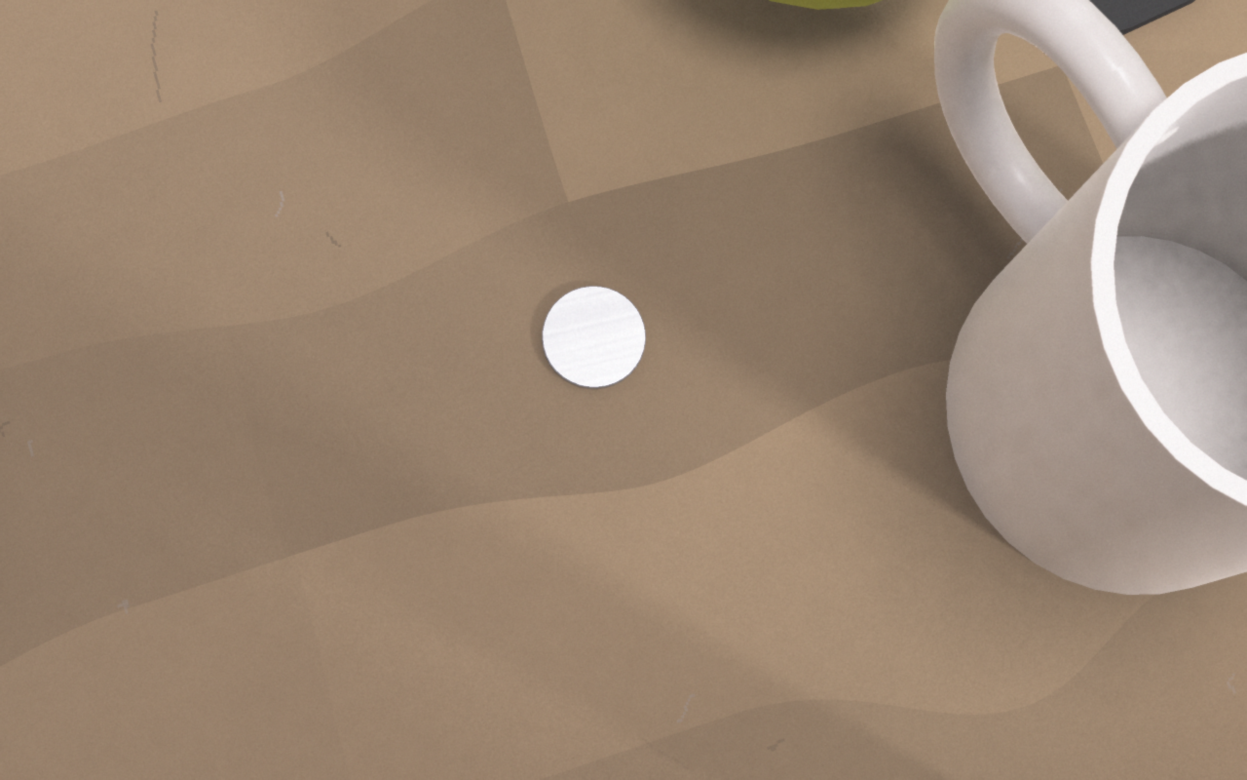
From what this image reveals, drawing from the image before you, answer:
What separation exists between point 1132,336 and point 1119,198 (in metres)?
0.10

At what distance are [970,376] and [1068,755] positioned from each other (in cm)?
7.0

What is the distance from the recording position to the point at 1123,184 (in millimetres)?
299

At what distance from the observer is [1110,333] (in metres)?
0.29

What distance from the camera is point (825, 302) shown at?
40.0 centimetres

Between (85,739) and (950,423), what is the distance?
16.1cm

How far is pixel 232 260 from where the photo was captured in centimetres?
39.6

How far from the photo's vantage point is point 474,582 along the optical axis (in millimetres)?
388

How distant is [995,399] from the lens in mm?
359

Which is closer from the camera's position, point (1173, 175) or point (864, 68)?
point (1173, 175)

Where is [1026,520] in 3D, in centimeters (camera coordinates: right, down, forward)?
(6.8, 2.2, 37.3)

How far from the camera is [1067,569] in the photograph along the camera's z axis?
38.4 cm

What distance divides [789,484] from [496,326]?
0.195 feet

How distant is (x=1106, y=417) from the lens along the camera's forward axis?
30.6 centimetres

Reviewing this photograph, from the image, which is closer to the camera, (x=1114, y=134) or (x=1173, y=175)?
(x=1114, y=134)

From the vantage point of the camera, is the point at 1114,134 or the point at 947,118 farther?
the point at 947,118

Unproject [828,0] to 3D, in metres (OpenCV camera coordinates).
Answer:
(0.035, -0.067, 0.378)
